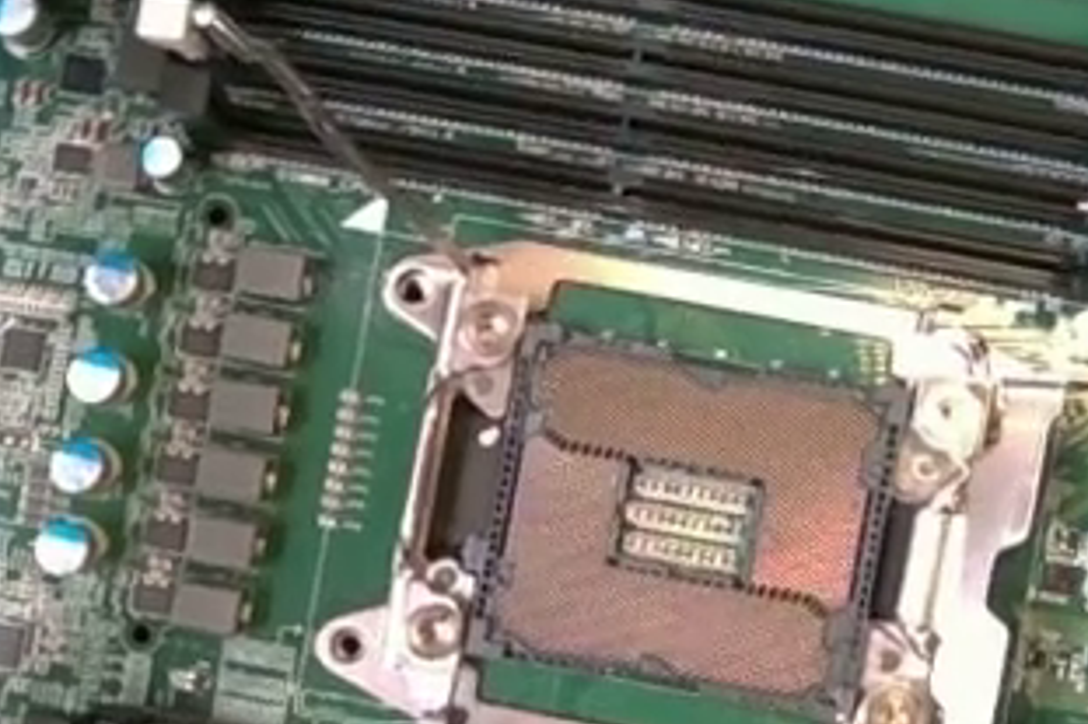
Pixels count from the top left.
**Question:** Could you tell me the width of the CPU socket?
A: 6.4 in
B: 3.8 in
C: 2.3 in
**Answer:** C

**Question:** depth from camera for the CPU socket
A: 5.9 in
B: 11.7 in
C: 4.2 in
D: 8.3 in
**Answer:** D

